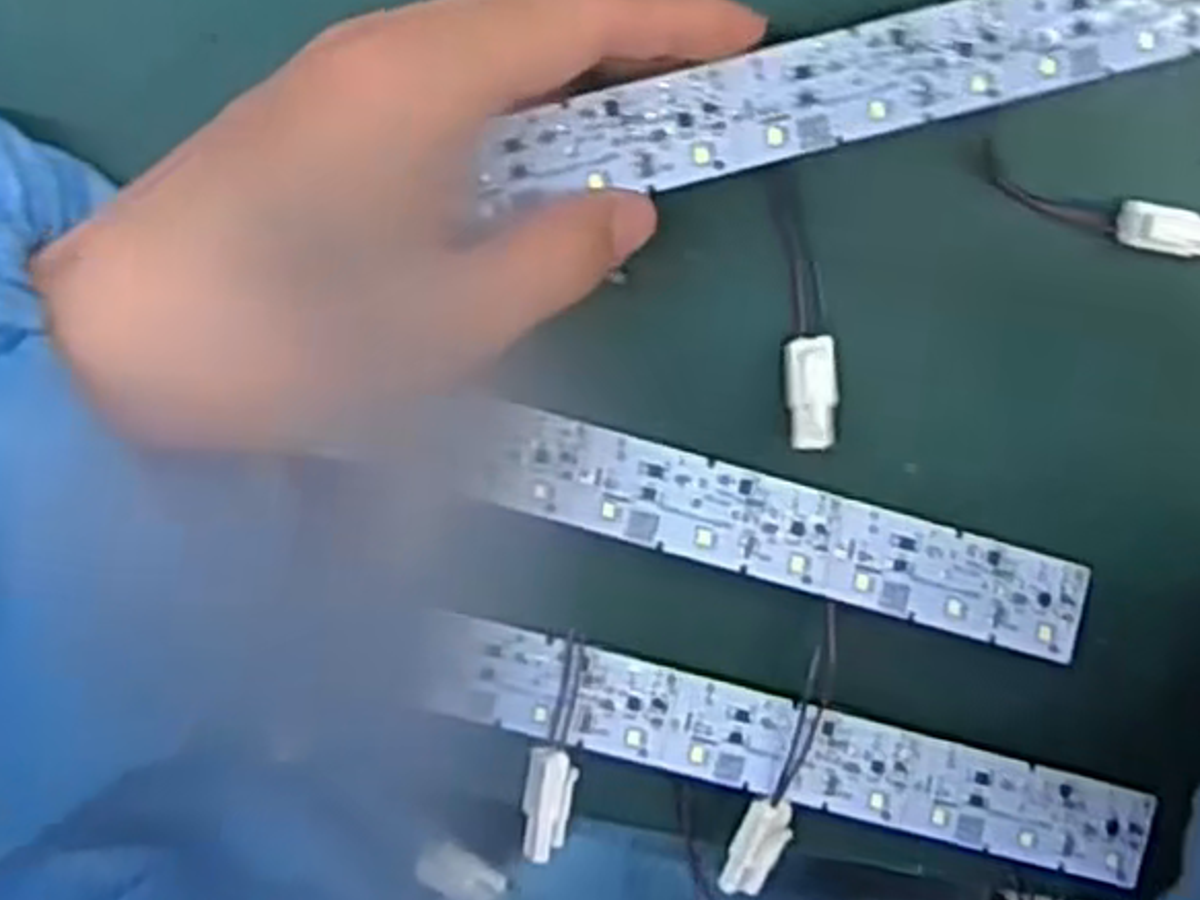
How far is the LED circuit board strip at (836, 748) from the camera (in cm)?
33.9
